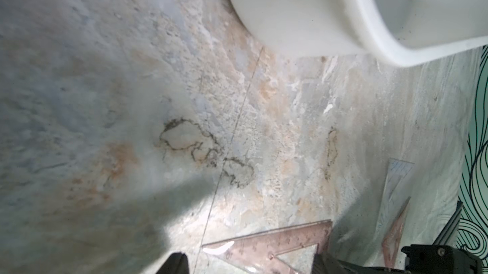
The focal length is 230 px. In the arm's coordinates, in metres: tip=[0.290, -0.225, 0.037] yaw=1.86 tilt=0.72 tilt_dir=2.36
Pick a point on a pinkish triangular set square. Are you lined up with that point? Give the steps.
Pinkish triangular set square: pixel (270, 245)
Spot straight below the gripper: (216, 232)
Gap right in the image ~ 0.040 m
Gap up in the image ~ -0.023 m
Image right, in the arm's axes = (cos(yaw), sin(yaw)) = (cos(1.86), sin(1.86)) = (-0.285, 0.958)
Image up, in the arm's axes = (-sin(yaw), cos(yaw)) = (-0.958, -0.285)
Move = gap right * image right + gap up * image up = 0.040 * (-0.285, 0.958) + (-0.023) * (-0.958, -0.285) = (0.011, 0.045) m
New position = tip + move = (0.290, -0.225) + (0.011, 0.045) = (0.301, -0.180) m
Length of the move = sqrt(0.011**2 + 0.045**2) = 0.046 m
Lined up (within 0.02 m)? 0.046 >= 0.02, so no
